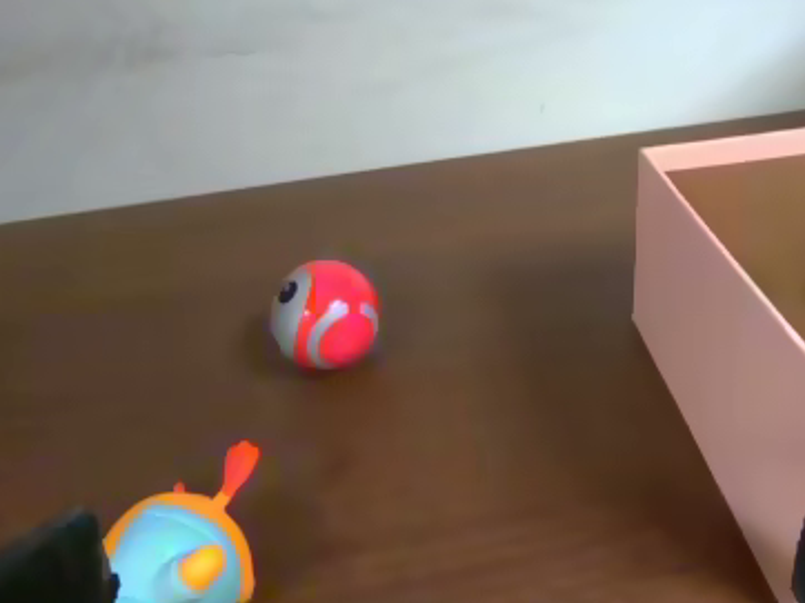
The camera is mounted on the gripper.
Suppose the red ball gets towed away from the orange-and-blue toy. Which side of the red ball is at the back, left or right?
left

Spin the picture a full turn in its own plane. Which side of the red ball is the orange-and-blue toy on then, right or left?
left

